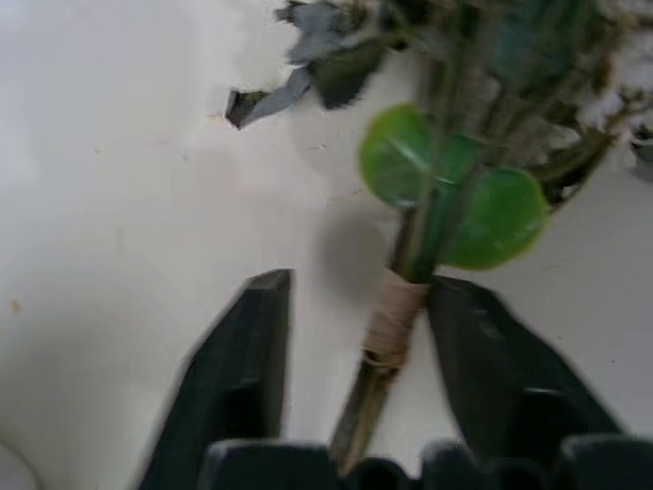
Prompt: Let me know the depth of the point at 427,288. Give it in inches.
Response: 3.9

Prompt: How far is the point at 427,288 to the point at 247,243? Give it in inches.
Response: 2.5

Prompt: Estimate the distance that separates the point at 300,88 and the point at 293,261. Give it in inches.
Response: 2.1

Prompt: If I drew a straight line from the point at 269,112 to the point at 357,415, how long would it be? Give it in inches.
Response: 3.3

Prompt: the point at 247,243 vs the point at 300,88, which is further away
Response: point at 247,243

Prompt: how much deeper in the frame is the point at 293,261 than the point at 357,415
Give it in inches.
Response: 1.1

